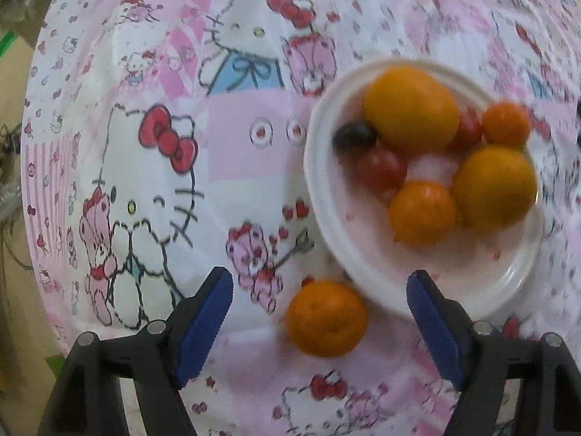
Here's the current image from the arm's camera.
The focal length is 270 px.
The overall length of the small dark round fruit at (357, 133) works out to 0.027 meters.
